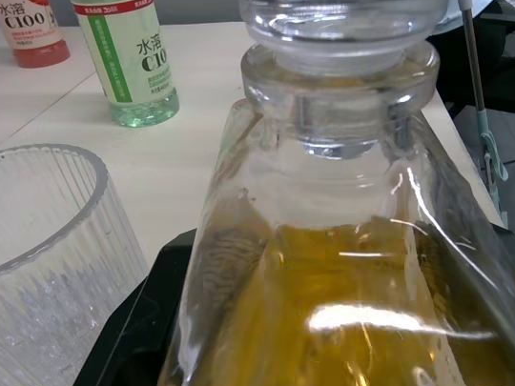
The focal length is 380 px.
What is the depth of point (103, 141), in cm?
31.3
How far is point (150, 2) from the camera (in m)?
0.301
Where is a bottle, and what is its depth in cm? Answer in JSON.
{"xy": [113, 3], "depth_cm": 27.5}
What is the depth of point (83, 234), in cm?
10.2
